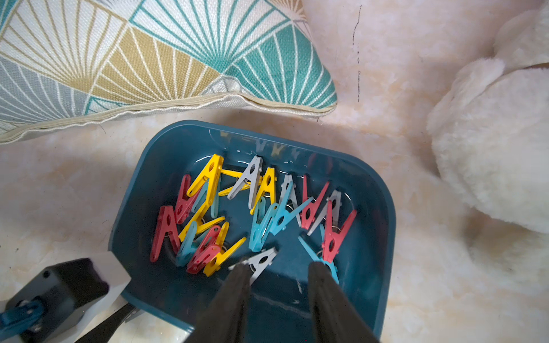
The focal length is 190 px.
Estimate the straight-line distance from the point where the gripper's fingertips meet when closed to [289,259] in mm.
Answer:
132

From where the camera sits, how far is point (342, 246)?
0.213 metres

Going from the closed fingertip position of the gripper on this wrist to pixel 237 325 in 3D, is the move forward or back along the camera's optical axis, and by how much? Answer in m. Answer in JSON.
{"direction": "back", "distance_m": 0.018}

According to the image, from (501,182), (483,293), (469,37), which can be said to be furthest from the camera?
(469,37)

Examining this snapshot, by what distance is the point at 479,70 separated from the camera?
0.506 feet

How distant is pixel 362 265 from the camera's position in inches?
7.44

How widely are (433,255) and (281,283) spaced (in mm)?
165

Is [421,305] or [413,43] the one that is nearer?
[421,305]

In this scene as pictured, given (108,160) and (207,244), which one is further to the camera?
(108,160)

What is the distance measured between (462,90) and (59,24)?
32.6 cm

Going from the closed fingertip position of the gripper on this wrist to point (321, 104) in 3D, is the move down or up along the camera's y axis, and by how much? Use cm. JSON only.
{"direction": "up", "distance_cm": 10.1}

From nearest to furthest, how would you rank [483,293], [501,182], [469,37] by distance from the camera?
[501,182]
[483,293]
[469,37]

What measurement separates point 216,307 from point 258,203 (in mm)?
163

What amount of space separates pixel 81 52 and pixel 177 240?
0.617ft

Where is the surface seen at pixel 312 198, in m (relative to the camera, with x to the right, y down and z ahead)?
(0.040, 0.030, 0.211)

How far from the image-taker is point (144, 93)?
0.177 m

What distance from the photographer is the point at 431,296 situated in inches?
7.67

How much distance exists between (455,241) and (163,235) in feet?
1.046

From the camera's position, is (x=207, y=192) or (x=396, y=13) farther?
(x=396, y=13)

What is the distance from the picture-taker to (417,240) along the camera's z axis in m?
0.208

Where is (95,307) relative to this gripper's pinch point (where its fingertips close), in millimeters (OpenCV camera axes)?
(-121, 35, 32)

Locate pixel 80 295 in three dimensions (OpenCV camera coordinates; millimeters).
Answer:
(-119, 72, 117)

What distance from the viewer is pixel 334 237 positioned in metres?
0.198

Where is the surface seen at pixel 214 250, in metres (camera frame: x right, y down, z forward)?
(-0.065, 0.081, 0.205)

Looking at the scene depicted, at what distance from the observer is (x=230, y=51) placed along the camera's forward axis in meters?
0.147

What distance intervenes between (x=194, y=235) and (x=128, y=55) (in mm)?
169

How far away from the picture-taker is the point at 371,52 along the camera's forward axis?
0.265 metres
